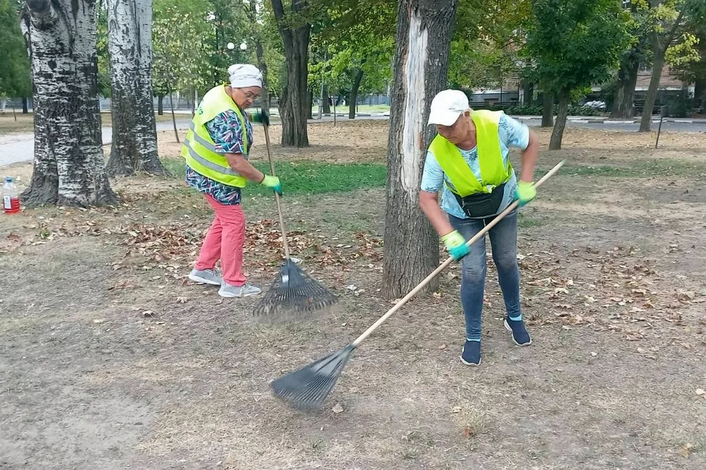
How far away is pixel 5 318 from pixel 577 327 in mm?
4190

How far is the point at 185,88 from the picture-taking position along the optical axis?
75.1ft

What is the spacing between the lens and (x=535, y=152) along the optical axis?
3848mm

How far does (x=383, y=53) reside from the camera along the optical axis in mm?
25203

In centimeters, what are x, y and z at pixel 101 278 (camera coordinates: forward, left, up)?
(586, 225, -39)

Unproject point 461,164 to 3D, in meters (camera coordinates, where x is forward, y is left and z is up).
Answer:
(3.68, -0.61, 0.40)

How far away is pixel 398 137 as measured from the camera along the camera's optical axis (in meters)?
4.79

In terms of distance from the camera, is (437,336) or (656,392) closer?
(656,392)

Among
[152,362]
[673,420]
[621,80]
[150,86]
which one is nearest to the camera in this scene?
[673,420]

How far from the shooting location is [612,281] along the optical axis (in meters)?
5.75

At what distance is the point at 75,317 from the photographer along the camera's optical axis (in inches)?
194

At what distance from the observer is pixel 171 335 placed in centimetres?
458

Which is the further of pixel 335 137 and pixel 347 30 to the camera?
pixel 335 137

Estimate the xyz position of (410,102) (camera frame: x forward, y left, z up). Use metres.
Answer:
(4.70, -0.41, 0.95)

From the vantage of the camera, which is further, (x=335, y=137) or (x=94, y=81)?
(x=335, y=137)

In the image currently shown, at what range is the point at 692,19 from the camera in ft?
77.6

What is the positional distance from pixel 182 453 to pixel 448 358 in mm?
1767

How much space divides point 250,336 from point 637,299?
10.1 ft

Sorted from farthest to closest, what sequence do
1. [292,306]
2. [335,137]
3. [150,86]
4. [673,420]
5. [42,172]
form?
[335,137] → [150,86] → [42,172] → [292,306] → [673,420]

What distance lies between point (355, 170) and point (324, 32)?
15.5ft

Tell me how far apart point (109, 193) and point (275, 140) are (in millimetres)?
14881

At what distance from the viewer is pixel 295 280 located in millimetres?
5055

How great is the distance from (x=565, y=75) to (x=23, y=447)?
16294 mm
